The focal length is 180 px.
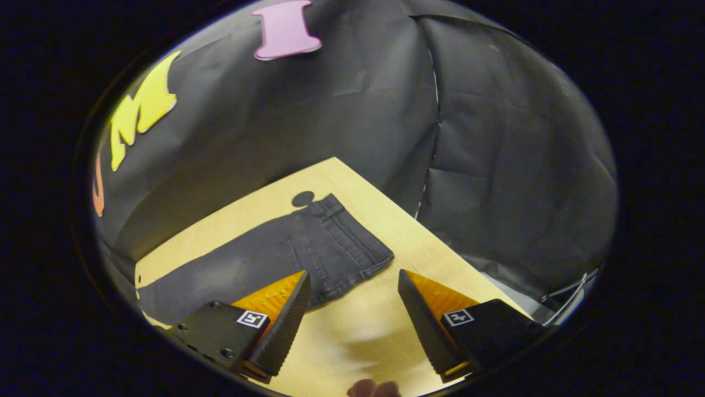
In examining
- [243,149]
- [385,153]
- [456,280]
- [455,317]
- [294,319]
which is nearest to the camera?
[455,317]

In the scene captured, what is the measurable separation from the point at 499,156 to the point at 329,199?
614mm

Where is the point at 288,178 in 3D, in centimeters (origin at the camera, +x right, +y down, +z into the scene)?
(-16.0, -6.7, 41.5)

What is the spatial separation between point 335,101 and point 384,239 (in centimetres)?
37.8

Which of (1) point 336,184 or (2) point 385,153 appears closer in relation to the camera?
(1) point 336,184

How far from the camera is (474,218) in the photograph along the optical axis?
2.168 ft

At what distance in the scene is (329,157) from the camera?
1.520 feet

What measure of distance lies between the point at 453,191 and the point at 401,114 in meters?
0.423

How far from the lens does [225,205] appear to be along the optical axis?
0.383 metres

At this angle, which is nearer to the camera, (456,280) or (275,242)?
(456,280)

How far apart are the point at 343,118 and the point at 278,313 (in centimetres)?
46.5

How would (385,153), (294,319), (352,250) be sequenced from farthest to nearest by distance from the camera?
(385,153) → (352,250) → (294,319)

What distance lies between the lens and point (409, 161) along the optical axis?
0.599 metres

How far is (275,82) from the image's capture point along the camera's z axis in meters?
0.275

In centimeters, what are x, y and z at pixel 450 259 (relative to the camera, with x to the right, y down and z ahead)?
(11.7, 7.7, 18.0)

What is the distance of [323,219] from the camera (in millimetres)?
276

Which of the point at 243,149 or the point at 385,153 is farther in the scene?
the point at 385,153

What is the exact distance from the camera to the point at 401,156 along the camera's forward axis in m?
0.567

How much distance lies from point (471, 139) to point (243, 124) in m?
0.712

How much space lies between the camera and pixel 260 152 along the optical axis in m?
0.371

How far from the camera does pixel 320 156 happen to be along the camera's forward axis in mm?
450

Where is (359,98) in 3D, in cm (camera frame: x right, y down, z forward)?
(1.7, -30.7, 38.8)

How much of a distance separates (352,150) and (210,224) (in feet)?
1.463
